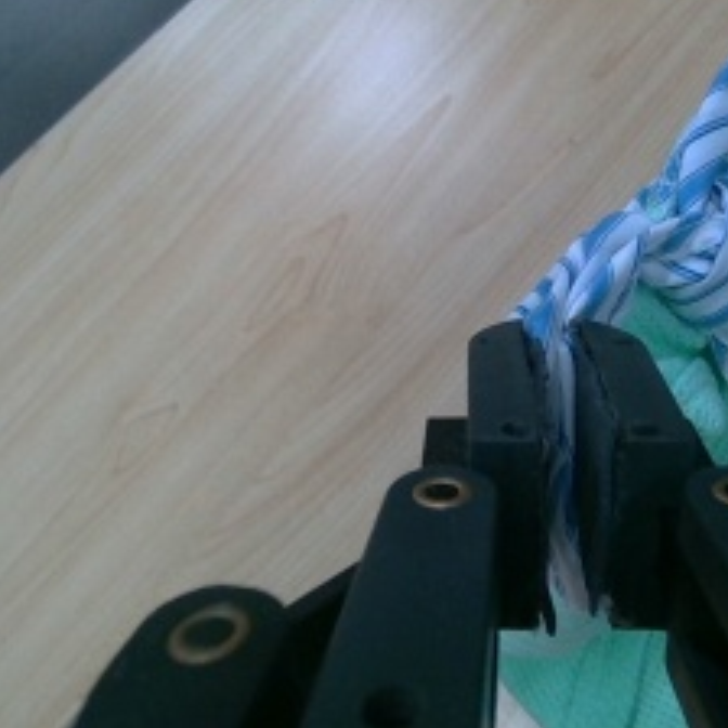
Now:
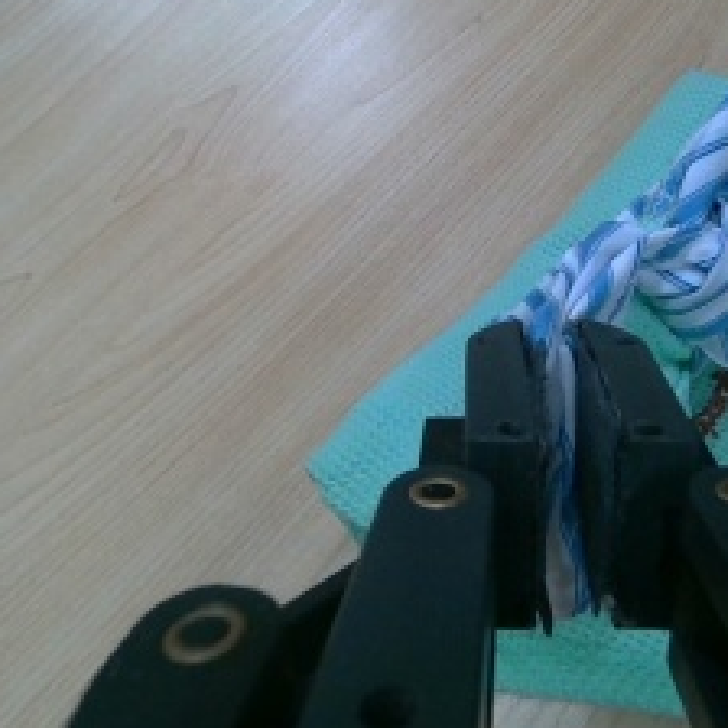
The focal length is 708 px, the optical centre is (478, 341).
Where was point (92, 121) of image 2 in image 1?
[217, 251]
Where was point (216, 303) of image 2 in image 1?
[350, 436]
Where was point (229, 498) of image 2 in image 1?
hidden
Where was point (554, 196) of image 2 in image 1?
hidden
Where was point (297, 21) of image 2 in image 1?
[397, 145]
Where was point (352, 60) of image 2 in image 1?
[453, 186]
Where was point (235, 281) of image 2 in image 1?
[365, 413]
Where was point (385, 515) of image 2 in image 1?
on the gripper
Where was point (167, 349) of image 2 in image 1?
[309, 481]
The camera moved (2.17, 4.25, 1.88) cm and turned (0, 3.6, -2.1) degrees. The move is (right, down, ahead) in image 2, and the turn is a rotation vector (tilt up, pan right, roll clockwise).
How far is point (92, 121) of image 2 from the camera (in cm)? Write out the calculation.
Same point in image 1: (217, 251)
Lens distortion: small
With the camera's turn undone = (217, 251) rotated by (0, -3.6, 2.1) degrees = (169, 238)
Disparity in y = 238 − 121 = 117 px
Pixels from centre = 238 − 341 = -103 px
Depth = (focal length × move down − pixels from centre × move ahead) / disparity = (708 × 4.25 − (-103) × 1.88) / 117 = (3009 − (-193.64)) / 117 = 3202.64 / 117 = 27.4 cm
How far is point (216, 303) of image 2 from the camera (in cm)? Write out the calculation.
Same point in image 1: (350, 436)
Lens distortion: small
With the camera's turn undone = (350, 436) rotated by (0, -3.6, 2.1) degrees = (300, 432)
Disparity in y = 432 − 303 = 129 px
Pixels from centre = 432 − 341 = 91 px
Depth = (focal length × move down − pixels from centre × move ahead) / disparity = (708 × 4.25 − 91 × 1.88) / 129 = (3009 − 171.08) / 129 = 2837.92 / 129 = 22.0 cm
